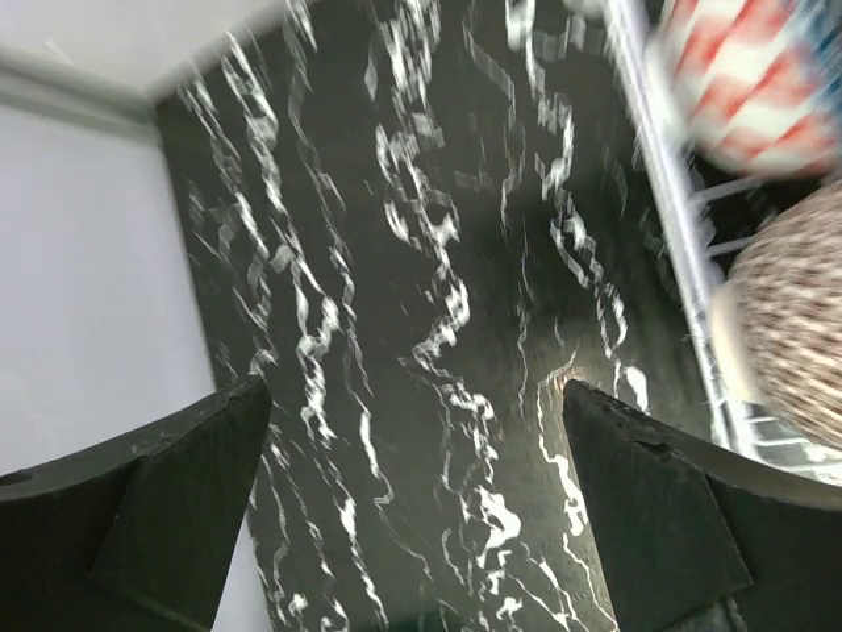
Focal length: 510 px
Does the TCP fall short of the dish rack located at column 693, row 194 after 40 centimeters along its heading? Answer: no
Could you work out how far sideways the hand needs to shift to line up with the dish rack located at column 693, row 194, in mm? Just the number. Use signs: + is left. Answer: -153
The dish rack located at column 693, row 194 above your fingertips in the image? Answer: yes
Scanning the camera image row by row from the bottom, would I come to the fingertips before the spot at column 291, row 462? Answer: no
